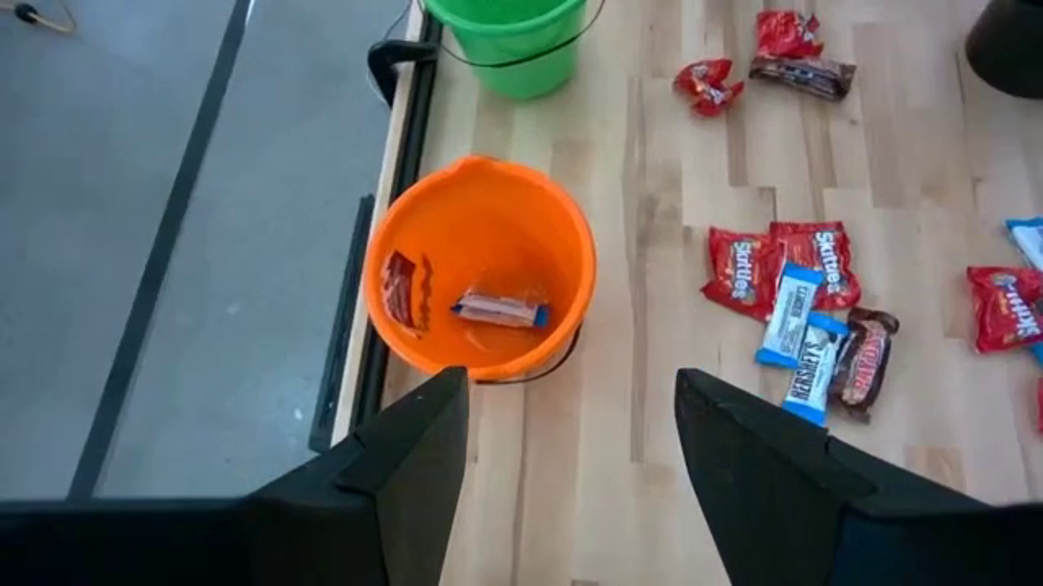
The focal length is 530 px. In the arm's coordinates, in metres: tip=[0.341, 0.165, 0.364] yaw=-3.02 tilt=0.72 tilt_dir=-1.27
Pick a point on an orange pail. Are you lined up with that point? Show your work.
Orange pail: pixel (481, 267)
Where the gripper would land if it went straight down: (607, 467)
Offset right in the image ≈ -0.106 m
Offset up in the image ≈ 0.179 m
Image right, in the arm's axes = (cos(yaw), sin(yaw)) = (cos(-3.02), sin(-3.02)) = (-0.993, -0.121)
Image up, in the arm's axes = (-sin(yaw), cos(yaw)) = (0.121, -0.993)
Move = offset right × image right + offset up × image up = -0.106 × (-0.993, -0.121) + 0.179 × (0.121, -0.993) = (0.127, -0.165) m
Target = tip + move = (0.341, 0.165) + (0.127, -0.165) = (0.468, 0.000) m
Distance to move = √(0.127² + (-0.165)²) = 0.208 m
Lined up (within 0.02 m)? 0.208 ≥ 0.02, so no
